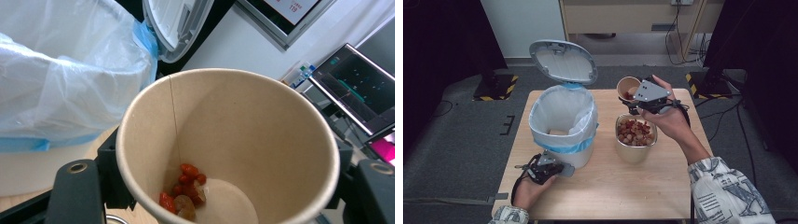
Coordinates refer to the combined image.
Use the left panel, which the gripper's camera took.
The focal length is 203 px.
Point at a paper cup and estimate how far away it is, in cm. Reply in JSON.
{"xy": [227, 149], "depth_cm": 13.2}
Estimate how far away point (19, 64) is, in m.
0.130
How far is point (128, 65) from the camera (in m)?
0.219
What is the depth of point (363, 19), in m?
1.344
